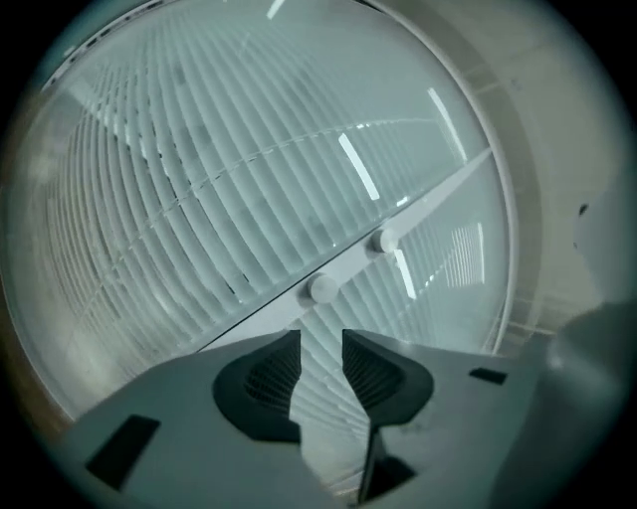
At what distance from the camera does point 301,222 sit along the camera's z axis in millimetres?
178

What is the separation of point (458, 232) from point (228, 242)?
0.52 metres

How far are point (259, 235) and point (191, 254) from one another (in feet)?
0.27

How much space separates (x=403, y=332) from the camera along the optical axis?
270 mm

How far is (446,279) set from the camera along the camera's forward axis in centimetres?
31.8

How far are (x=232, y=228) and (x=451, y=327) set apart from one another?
62.3 centimetres

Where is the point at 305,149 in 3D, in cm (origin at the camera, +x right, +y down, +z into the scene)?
(-1.9, -13.7, 17.2)

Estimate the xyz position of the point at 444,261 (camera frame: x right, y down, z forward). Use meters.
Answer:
(0.305, 0.018, 0.305)

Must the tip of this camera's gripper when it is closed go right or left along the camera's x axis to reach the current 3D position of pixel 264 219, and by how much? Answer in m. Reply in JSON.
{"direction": "left", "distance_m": 0.071}

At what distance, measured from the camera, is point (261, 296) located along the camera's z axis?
15.9 cm

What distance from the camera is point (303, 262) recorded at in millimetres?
177

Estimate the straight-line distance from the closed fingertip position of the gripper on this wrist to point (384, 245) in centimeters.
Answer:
10.9

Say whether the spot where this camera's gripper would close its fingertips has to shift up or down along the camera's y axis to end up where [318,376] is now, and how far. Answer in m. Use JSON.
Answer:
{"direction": "down", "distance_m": 0.151}

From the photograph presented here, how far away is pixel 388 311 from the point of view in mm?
248

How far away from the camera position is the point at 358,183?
20.3 centimetres

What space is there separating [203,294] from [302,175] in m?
0.18

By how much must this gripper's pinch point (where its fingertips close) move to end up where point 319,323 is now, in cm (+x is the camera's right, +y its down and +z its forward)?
(-0.7, 4.5, 9.3)

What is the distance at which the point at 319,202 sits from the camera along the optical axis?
18.5cm

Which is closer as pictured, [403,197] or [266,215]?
[266,215]

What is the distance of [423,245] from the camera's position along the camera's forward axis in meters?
0.27

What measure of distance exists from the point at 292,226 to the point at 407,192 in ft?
0.70

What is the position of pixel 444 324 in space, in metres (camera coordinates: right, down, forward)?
(0.364, 0.205, 0.340)

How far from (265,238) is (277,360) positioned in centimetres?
12.7

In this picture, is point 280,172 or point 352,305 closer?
point 280,172
